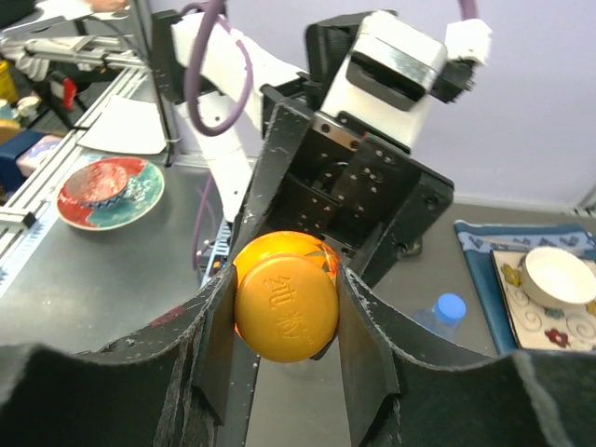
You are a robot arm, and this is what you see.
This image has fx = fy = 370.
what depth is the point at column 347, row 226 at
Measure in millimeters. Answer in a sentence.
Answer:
The range from the camera to the point at column 347, row 226 is 252 millimeters.
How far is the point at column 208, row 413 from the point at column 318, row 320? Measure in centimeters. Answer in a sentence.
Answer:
distance from the point at column 208, row 413 to the point at column 318, row 320 is roughly 5.0 centimeters
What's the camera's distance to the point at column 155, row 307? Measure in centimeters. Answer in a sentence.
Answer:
The depth of the point at column 155, row 307 is 63.7 centimeters.
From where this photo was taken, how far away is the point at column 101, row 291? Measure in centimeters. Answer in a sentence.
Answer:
The estimated depth of the point at column 101, row 291 from the camera is 65.3 centimeters.
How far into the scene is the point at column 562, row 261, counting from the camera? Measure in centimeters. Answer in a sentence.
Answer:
From where the picture was taken, the point at column 562, row 261 is about 66.3 centimeters away.
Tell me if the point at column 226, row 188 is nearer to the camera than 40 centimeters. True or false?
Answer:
false
